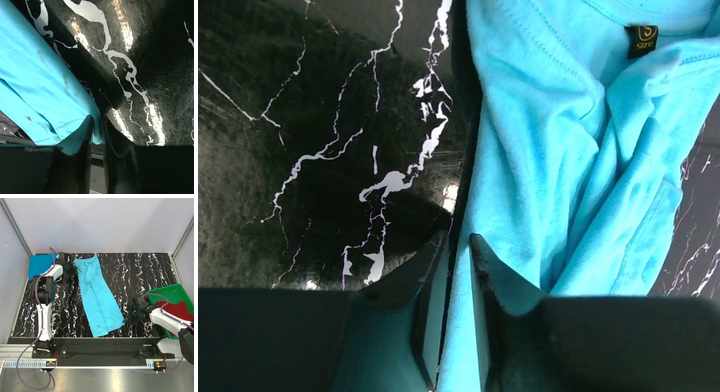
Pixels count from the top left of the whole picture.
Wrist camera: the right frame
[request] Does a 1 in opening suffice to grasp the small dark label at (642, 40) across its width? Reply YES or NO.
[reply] YES.
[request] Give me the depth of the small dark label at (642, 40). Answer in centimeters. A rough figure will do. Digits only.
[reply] 17
